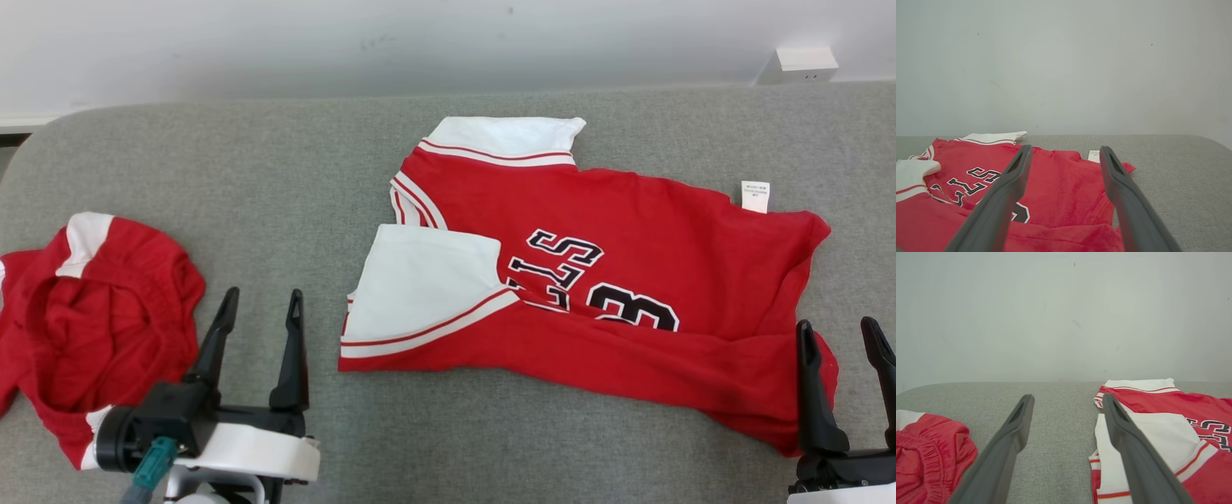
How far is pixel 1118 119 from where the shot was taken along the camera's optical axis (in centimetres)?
67.2

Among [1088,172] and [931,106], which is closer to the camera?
[1088,172]

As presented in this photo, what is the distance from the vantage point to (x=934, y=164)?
0.275m

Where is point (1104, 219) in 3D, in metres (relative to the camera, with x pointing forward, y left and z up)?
(0.198, -0.046, -0.107)

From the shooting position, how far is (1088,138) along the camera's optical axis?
0.407m

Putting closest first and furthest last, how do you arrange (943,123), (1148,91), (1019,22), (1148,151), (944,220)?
(944,220), (1148,151), (1019,22), (1148,91), (943,123)

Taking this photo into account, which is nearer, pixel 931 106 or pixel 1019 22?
pixel 1019 22

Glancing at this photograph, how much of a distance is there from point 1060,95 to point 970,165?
40.3 cm

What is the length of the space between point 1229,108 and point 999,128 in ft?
2.954

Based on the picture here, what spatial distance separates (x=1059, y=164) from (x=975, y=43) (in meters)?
0.513

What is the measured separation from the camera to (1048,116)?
26.73 inches

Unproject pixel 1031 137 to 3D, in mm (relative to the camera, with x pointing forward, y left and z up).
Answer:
(424, 79, -28)

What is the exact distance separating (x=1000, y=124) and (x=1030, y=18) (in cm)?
40.5

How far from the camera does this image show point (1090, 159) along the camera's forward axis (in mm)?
321

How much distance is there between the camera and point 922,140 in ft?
1.451

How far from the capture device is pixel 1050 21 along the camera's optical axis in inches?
20.52

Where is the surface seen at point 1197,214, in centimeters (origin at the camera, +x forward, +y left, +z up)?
(21.8, -17.6, -11.7)

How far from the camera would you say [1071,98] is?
2.097 feet

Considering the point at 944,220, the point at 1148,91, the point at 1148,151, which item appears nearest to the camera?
the point at 944,220

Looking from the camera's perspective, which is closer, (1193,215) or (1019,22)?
(1193,215)

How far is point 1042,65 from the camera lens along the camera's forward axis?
23.08 inches

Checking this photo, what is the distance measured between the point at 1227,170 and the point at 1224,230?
0.155m

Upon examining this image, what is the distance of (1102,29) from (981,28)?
0.378m
